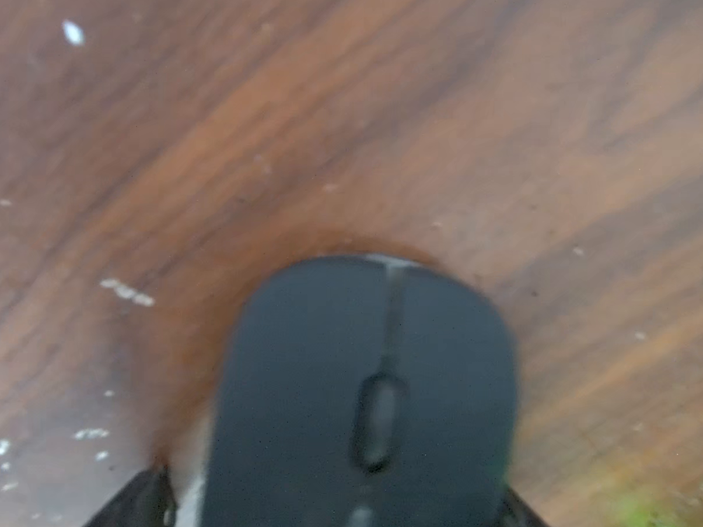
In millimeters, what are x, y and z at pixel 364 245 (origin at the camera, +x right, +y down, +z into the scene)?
(2, -3, 83)

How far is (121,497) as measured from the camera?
75 millimetres

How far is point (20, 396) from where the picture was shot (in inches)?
3.15

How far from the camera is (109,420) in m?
0.084

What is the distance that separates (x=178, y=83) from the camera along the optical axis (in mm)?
71

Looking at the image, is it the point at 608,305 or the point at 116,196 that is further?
the point at 608,305

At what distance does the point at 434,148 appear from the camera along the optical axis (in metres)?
0.080

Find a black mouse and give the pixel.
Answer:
(359, 418)

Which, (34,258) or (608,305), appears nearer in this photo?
(34,258)

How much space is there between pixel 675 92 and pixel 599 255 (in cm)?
3.1

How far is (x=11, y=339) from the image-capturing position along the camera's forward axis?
77 mm

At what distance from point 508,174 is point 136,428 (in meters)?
0.097

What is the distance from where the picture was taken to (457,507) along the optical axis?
0.075m

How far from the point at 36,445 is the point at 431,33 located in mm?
119

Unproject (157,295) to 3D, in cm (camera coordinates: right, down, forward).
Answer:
(-4.2, 0.6, 7.9)

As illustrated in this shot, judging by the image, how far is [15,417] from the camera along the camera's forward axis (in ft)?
0.266

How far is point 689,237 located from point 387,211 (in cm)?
6.5
